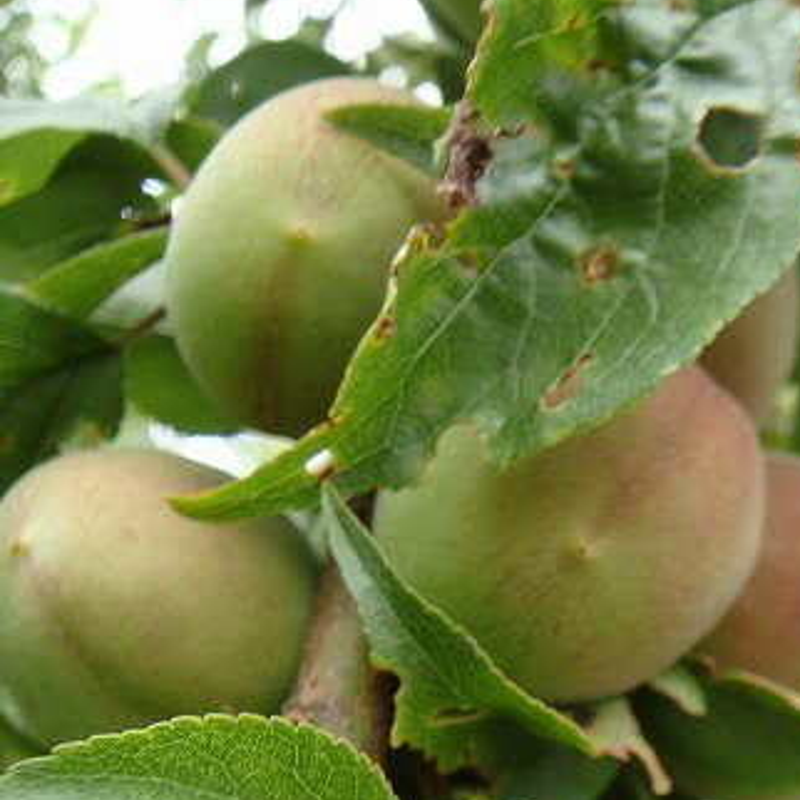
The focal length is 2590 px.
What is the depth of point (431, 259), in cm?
23.5
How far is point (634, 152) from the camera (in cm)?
24.8
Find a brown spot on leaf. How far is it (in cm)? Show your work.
Position in the image: (465, 157)
Edge pixels: (458, 209), (470, 103)
Apparent size = sqrt((470 - 458)**2 + (209 - 103)**2) = 107 px
Physical size ~ 1.0 cm
Depth = focal length * physical size / apparent size = 2590 * 1.0 / 107 = 24.2 cm
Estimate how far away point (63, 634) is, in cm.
25.4
